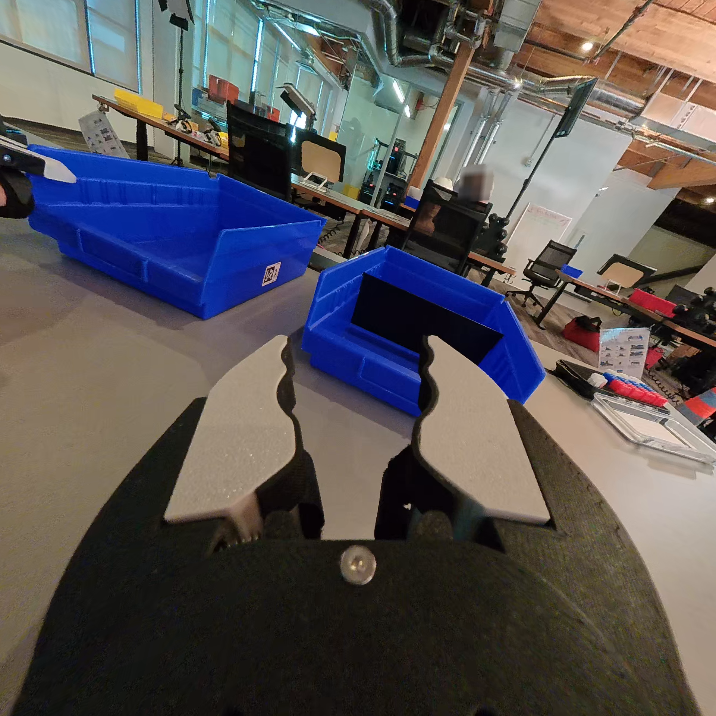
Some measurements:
**Question:** Estimate the extra distance from the camera to the spot at (x=617, y=389) compared with the black divider at pixel (x=418, y=325). Use m. Tell me briefly.
**Answer:** Roughly 0.12m farther from the camera.

**Question:** Estimate the extra distance from the camera to the spot at (x=6, y=3) compared with the spot at (x=46, y=503). Use m. Tell me briefly.
**Answer:** Roughly 3.14m farther from the camera.

**Question:** Estimate the extra distance from the camera to the spot at (x=520, y=6) compared with the spot at (x=400, y=393). Use m. Tell me briefly.
**Answer:** Roughly 2.51m farther from the camera.

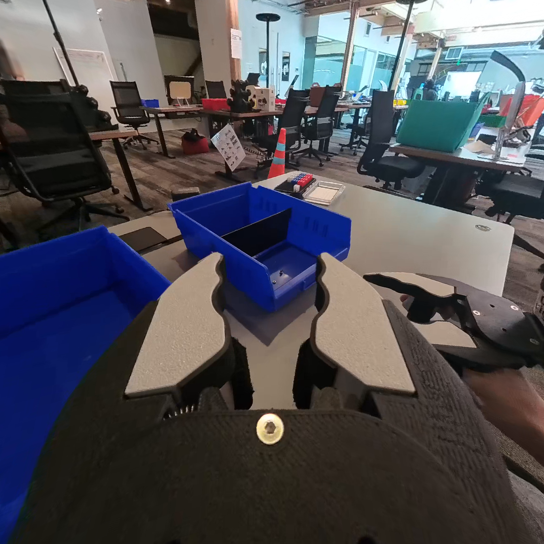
**Question:** Estimate the extra distance from the camera to the spot at (x=392, y=163) compared with the spot at (x=2, y=525). Use m. Tell me briefly.
**Answer:** Roughly 1.96m farther from the camera.

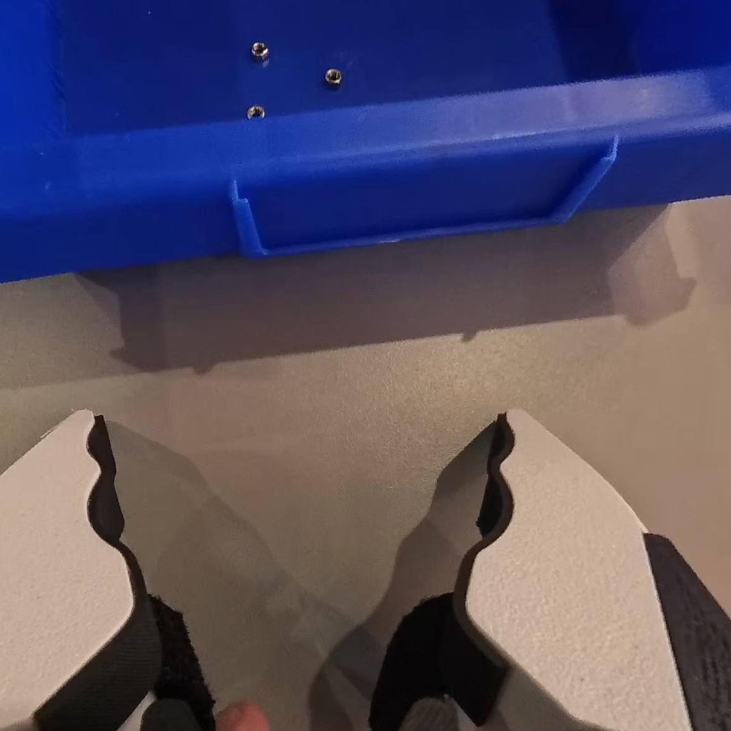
**Question:** Estimate the extra distance from the camera to the spot at (x=162, y=432) compared with the blue bin at pixel (x=418, y=120). Use m. Tell me briefly.
**Answer:** Roughly 0.02m farther from the camera.

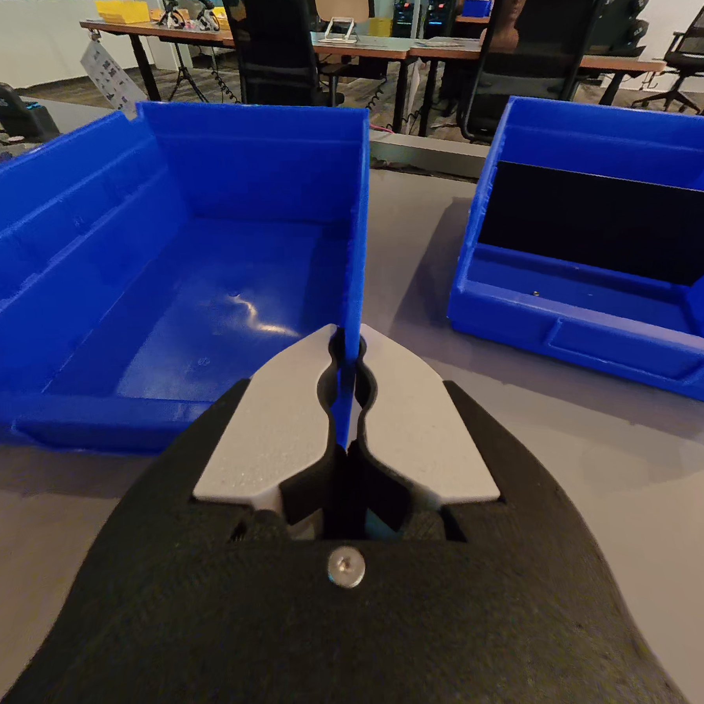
**Question:** Estimate the extra distance from the camera to the spot at (x=291, y=42) compared with the black panel at pixel (x=601, y=218). Use m. Tell me briefly.
**Answer:** Roughly 1.30m farther from the camera.

